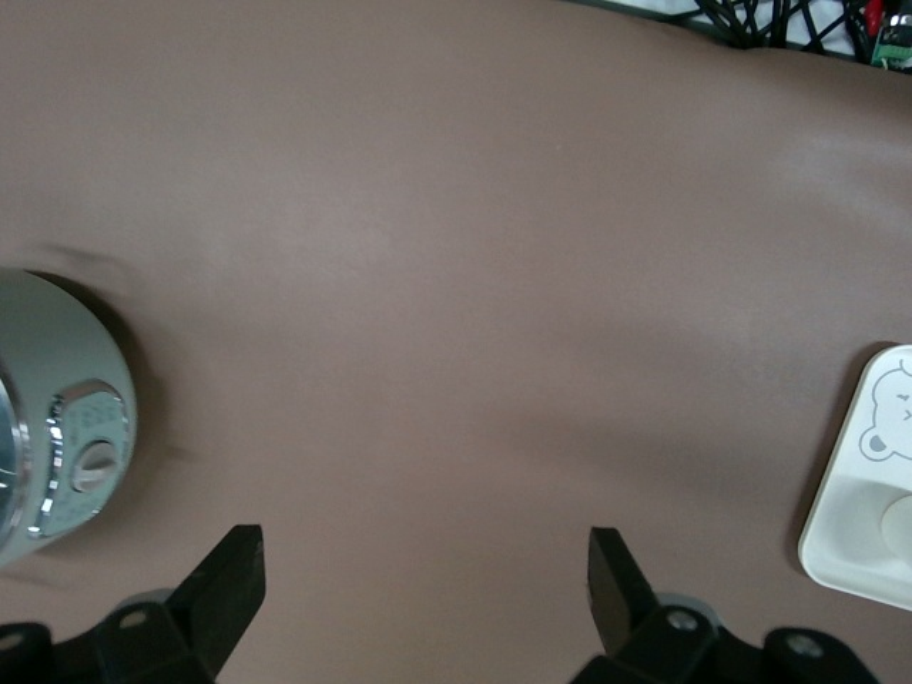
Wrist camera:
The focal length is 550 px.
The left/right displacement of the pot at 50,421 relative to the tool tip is 28 cm left.
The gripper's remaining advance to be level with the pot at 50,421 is 22 cm.
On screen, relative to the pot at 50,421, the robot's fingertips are lower.
